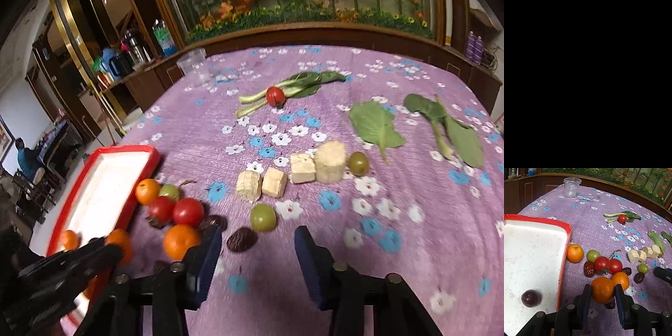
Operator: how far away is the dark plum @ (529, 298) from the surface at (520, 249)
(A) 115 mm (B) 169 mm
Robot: (A) 115 mm
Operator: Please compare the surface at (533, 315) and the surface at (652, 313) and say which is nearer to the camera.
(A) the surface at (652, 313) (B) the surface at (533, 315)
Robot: (A) the surface at (652, 313)
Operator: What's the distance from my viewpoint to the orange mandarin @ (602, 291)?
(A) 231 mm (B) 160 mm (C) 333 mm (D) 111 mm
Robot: (D) 111 mm
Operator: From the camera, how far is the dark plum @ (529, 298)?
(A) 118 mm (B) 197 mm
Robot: (A) 118 mm
